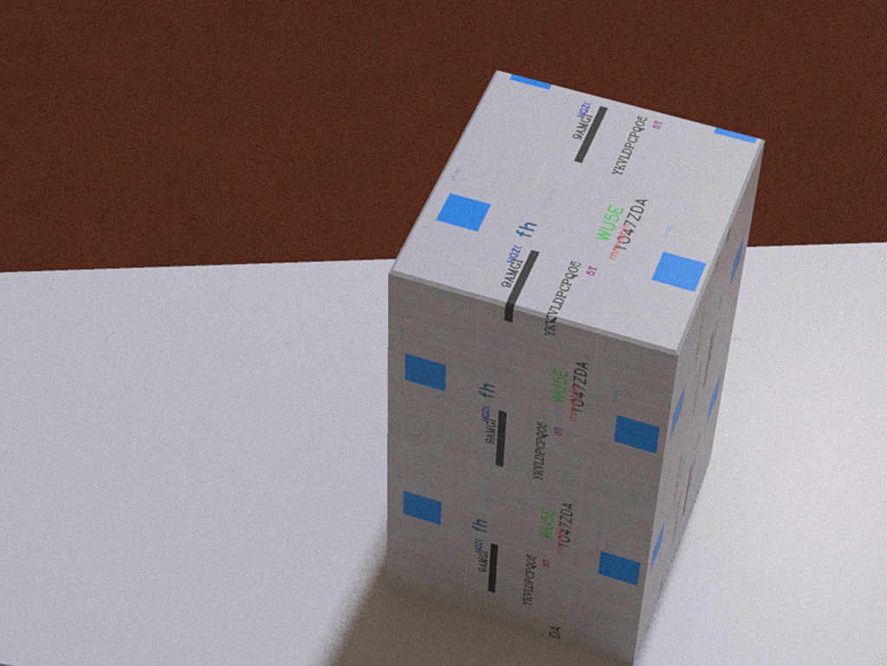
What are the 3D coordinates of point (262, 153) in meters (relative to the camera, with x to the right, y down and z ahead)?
(-0.129, -0.128, 1.654)

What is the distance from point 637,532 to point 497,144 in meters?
0.099

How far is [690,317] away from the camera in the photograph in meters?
0.514

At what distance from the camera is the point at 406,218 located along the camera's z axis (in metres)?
1.614

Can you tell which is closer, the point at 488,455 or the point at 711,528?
the point at 488,455

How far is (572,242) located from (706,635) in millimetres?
130

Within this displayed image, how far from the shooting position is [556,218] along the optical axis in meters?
0.534

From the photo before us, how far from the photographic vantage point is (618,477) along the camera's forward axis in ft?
1.786

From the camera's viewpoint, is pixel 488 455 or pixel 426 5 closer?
pixel 488 455

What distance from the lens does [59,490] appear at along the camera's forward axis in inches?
24.83

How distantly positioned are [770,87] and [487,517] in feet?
3.885

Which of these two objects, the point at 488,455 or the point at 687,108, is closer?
the point at 488,455

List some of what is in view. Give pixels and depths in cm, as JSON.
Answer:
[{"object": "box", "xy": [561, 359], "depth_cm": 52.2}]

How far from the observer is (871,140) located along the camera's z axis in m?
1.677

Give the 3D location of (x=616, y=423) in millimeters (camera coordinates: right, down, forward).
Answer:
(40, 21, 531)

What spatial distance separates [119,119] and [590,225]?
118.0cm

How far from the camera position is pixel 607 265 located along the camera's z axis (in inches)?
20.62

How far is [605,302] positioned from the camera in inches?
20.33
